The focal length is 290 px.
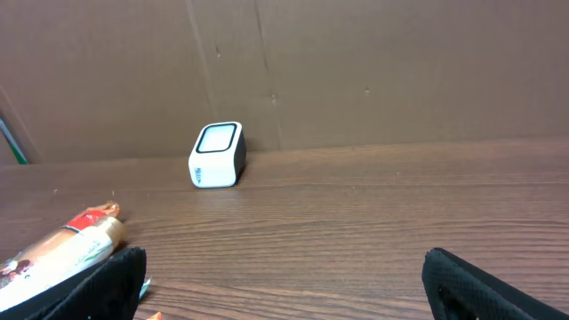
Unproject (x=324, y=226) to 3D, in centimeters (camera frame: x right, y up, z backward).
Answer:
(5.8, -9.3, -39.6)

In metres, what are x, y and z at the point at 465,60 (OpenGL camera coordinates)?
(0.325, 0.174, -0.507)

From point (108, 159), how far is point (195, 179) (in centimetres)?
42.6

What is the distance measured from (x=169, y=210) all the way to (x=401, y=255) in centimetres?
37.1

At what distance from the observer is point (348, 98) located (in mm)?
583

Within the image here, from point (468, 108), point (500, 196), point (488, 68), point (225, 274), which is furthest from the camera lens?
point (468, 108)

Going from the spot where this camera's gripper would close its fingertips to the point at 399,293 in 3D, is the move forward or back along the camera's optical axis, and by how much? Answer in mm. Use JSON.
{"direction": "forward", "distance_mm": 191}

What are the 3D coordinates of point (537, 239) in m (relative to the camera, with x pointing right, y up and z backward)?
(0.285, -0.090, -0.319)

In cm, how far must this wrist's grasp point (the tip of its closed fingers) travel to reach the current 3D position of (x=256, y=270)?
26.8

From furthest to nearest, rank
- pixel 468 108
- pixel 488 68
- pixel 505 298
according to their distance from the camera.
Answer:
pixel 468 108
pixel 488 68
pixel 505 298

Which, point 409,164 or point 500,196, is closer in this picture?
point 500,196

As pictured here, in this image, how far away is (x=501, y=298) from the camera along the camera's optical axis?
0.06 metres

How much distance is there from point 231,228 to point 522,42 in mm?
561

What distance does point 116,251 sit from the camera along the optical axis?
413 mm

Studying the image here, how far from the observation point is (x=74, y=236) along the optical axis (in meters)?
0.38

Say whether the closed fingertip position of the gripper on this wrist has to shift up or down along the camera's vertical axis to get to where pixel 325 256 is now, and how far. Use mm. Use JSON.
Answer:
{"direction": "down", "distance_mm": 83}

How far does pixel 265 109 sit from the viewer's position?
636 millimetres

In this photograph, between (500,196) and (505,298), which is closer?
(505,298)

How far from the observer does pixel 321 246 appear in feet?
1.19

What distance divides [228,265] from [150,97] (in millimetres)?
503

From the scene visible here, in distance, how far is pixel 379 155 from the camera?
0.56 metres

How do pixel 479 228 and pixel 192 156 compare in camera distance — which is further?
pixel 192 156

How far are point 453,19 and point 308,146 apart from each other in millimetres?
352

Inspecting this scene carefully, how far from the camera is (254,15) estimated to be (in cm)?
55.4

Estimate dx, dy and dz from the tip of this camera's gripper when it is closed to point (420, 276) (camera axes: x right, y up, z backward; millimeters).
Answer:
(145, -89, -204)

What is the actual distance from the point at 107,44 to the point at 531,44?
2.754 ft

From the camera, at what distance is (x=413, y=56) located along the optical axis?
52.3 centimetres
